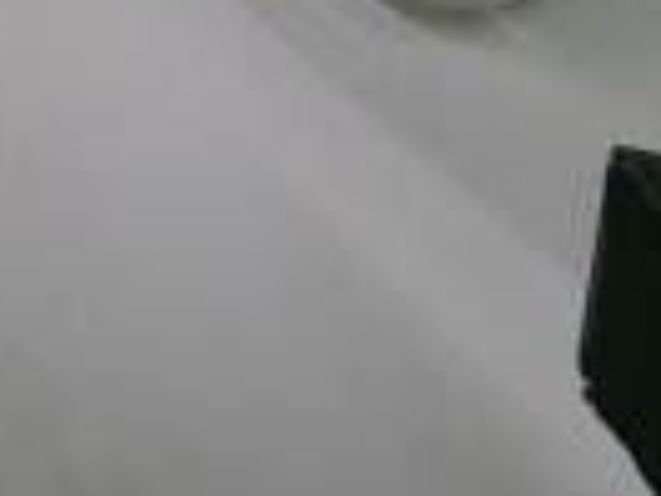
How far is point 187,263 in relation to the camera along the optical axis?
18.0 centimetres

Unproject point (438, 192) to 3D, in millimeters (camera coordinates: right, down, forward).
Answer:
(19, -10, 205)

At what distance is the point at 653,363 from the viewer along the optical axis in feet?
0.318

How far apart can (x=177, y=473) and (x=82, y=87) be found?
0.077m

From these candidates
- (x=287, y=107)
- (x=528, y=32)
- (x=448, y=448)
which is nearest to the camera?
(x=448, y=448)

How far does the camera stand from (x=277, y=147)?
0.659 ft

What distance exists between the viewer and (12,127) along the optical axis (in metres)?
0.186

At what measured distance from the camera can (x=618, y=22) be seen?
25.3 cm

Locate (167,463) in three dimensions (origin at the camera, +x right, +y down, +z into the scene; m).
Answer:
(-0.024, 0.031, 0.158)

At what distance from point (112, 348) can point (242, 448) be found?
0.025m

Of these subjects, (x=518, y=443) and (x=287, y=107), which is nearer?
(x=518, y=443)

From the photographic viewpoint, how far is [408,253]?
0.637ft

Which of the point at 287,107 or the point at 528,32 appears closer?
the point at 287,107

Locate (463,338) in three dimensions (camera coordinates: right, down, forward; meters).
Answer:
(0.021, 0.014, 0.186)

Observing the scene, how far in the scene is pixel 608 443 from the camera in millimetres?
182

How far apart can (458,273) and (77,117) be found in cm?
7.2

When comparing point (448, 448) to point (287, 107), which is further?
point (287, 107)

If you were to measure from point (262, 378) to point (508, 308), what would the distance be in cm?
4.7

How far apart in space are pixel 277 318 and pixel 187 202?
0.086 ft

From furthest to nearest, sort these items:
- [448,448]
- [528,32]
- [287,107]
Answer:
[528,32]
[287,107]
[448,448]

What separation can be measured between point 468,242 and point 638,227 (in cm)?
10.2

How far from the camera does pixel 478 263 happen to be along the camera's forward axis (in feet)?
0.645

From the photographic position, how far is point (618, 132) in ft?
0.752
